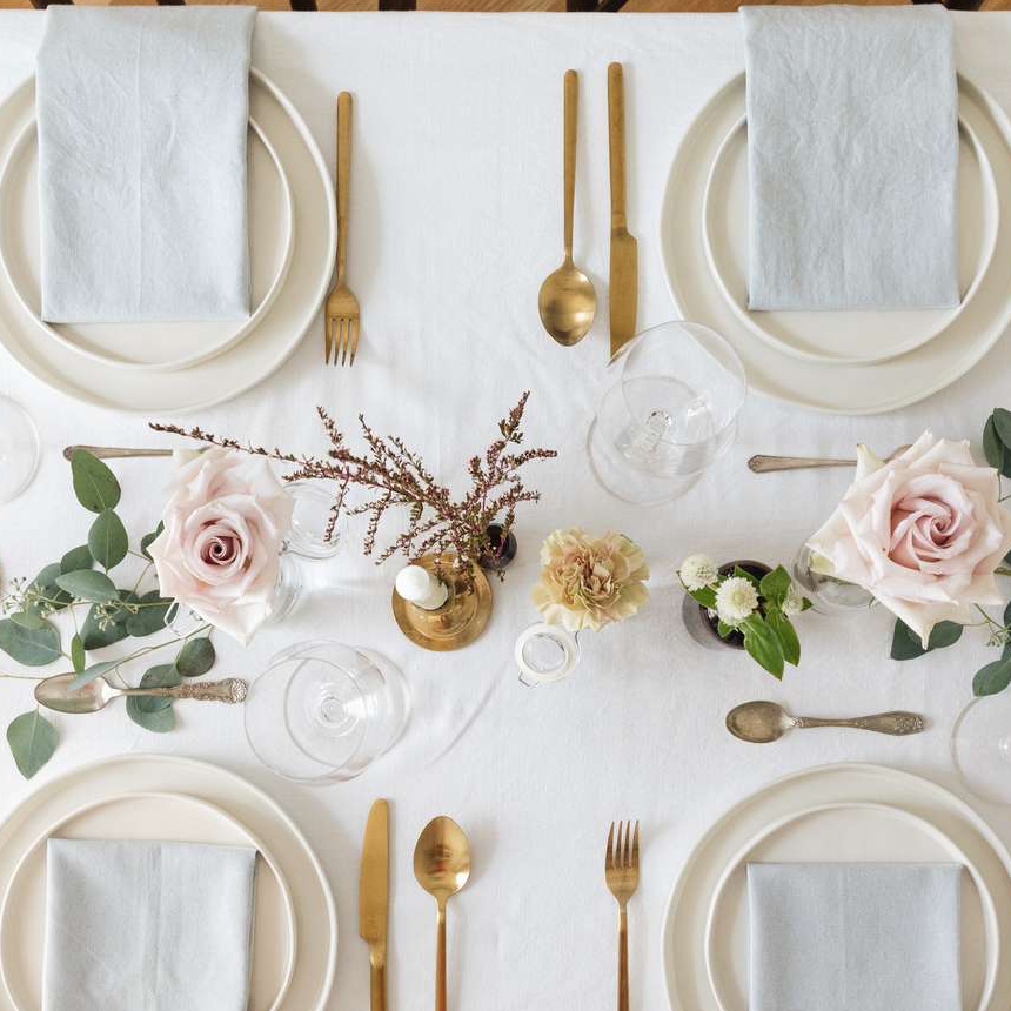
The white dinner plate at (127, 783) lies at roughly 0.92 metres from the camera.
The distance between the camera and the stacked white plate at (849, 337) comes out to 0.91 metres.
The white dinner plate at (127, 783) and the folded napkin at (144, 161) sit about 0.46 metres from each other.
